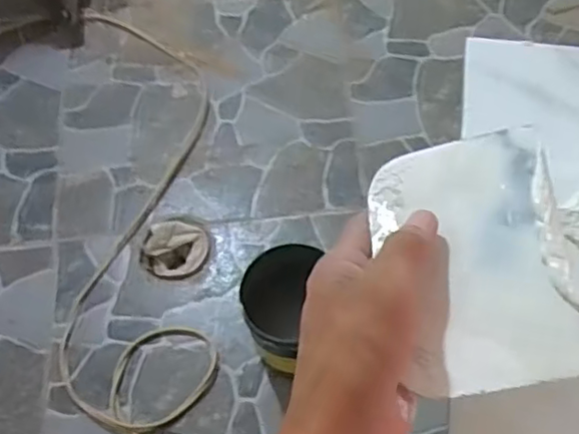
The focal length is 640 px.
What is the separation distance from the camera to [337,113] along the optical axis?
0.892 metres

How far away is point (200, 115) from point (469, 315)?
2.196 feet

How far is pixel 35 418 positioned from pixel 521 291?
22.98 inches

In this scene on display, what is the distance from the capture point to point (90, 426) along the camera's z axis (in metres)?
0.678

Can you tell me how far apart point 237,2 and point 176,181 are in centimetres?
33.2

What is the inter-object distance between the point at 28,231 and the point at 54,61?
0.929ft

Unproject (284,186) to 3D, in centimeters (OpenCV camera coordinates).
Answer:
(-0.4, -3.6, 83.6)

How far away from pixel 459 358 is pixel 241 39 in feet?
2.557

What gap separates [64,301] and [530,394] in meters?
0.577

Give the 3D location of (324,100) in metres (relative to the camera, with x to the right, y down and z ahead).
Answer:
(0.050, -0.156, 0.902)

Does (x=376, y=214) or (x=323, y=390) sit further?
(x=376, y=214)

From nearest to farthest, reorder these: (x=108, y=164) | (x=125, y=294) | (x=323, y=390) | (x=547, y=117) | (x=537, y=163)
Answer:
(x=323, y=390) < (x=537, y=163) < (x=547, y=117) < (x=125, y=294) < (x=108, y=164)

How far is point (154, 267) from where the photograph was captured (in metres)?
0.790

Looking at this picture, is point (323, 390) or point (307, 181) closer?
point (323, 390)

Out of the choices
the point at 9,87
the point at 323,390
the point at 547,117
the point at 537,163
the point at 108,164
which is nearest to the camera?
the point at 323,390

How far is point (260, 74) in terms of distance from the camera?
93.4cm

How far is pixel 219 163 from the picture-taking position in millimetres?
863

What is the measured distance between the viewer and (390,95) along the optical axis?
35.42 inches

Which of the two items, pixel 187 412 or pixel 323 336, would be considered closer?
pixel 323 336

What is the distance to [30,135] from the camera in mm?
925

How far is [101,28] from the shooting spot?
101.2 cm

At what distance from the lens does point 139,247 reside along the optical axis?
804mm

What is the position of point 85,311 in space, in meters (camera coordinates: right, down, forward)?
(-0.236, 0.113, 0.759)
